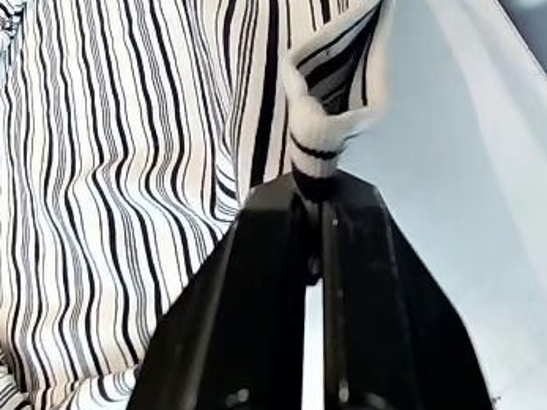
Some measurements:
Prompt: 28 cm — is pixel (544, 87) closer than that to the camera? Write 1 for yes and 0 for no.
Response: 1

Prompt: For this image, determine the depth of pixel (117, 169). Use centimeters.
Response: 21.8 cm

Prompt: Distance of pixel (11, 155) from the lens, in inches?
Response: 11.6 in

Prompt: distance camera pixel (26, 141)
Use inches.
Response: 11.4 in

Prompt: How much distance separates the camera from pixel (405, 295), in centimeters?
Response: 6.2 cm

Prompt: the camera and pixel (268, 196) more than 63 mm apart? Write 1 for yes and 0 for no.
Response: 1

